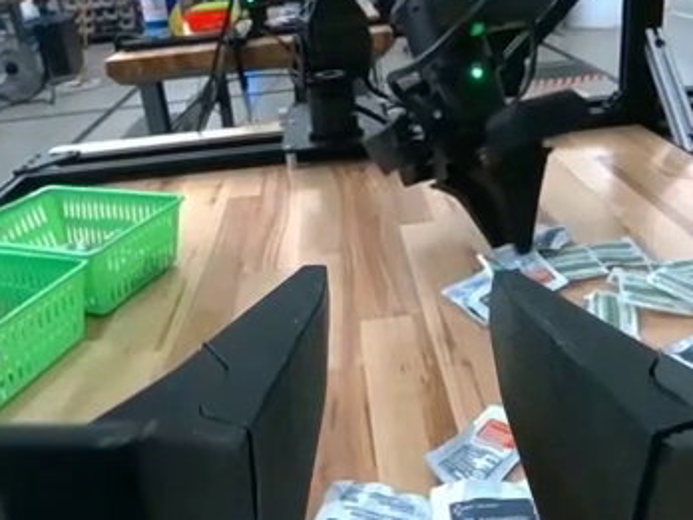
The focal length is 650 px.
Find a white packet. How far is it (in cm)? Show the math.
Location: (369, 515)
Opposite edges: (317, 514), (431, 514)
Size in pixels = 431 - 317 = 114 px
Physical size ≈ 5.2 cm
Depth = focal length * physical size / size in pixels = 650 * 5.2 / 114 = 29.6 cm
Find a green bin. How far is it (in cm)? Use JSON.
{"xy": [94, 218], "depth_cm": 57.4}
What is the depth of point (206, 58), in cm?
183.1
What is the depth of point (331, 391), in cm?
37.4
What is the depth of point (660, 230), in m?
0.521
